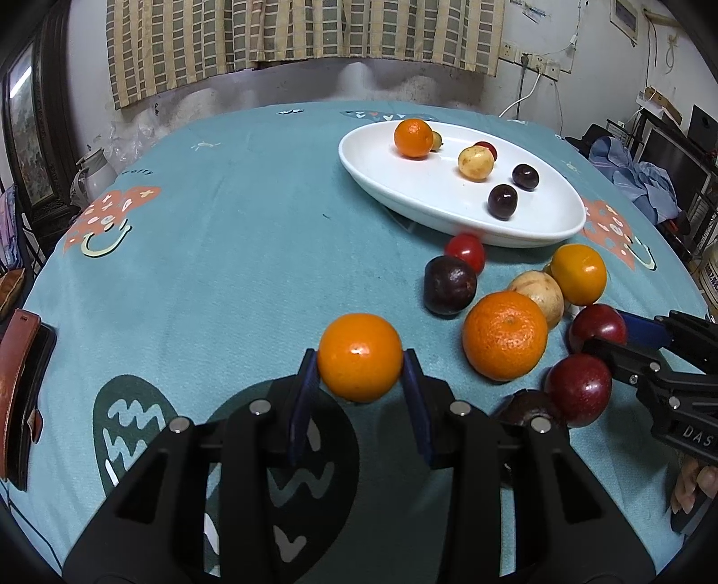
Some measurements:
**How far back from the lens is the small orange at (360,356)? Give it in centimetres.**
About 10.3 centimetres from the camera.

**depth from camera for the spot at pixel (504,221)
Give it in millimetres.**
It's roughly 212 millimetres from the lens.

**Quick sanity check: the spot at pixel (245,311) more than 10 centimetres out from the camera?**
yes

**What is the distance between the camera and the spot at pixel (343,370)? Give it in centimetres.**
The spot at pixel (343,370) sits about 10.3 centimetres away.

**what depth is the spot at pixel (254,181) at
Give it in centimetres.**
The camera is 24.5 centimetres from the spot at pixel (254,181).

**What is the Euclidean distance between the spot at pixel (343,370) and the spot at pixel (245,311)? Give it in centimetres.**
It's about 7.6 centimetres.

